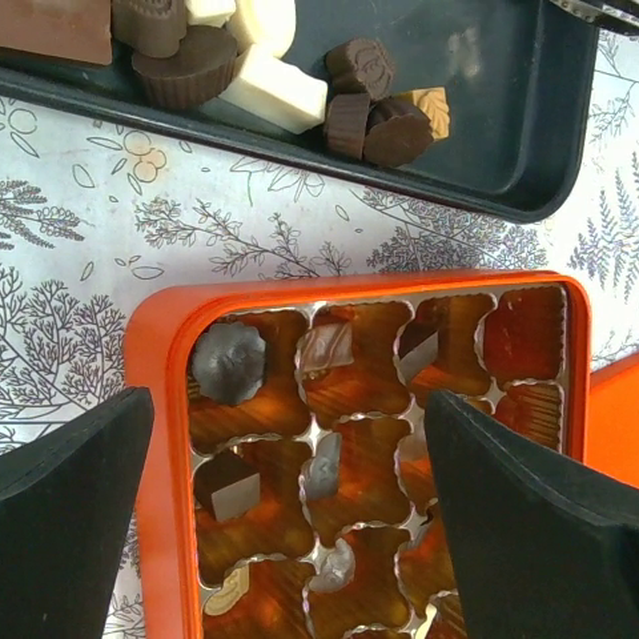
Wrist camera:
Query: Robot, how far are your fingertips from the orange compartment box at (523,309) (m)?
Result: 0.145 meters
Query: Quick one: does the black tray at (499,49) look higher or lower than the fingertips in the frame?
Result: higher
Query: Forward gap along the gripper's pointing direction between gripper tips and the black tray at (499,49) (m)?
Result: 0.200 meters
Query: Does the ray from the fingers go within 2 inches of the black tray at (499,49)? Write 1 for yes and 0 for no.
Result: 0
